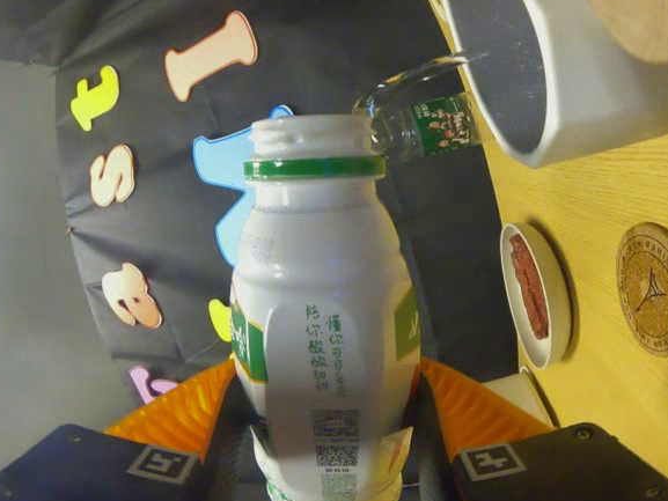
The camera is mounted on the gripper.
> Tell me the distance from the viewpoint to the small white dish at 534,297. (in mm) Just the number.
416
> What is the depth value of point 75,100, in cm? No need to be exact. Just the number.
93
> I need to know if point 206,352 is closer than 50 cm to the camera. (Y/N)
N
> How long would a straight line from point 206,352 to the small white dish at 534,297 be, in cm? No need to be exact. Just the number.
88
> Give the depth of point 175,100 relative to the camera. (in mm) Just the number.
844
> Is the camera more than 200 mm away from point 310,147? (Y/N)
N
